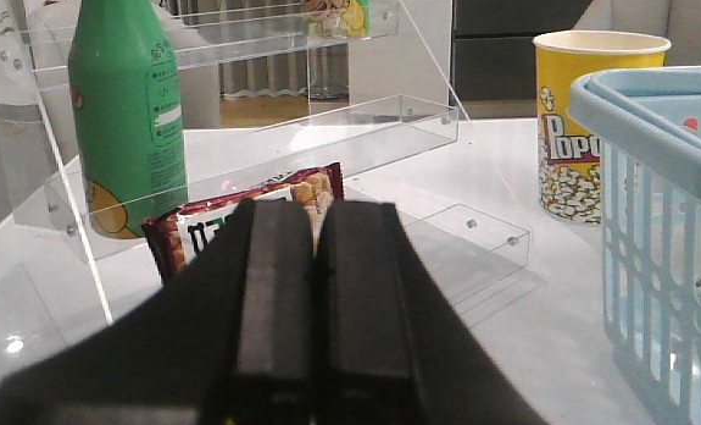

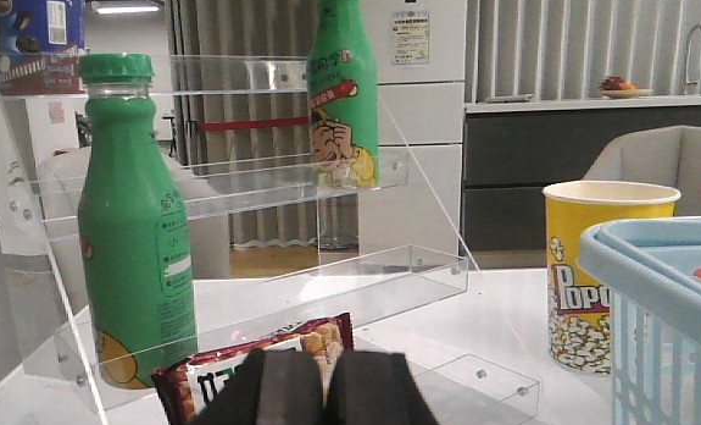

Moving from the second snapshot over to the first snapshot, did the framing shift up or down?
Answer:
down
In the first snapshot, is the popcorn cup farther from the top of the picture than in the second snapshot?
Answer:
no
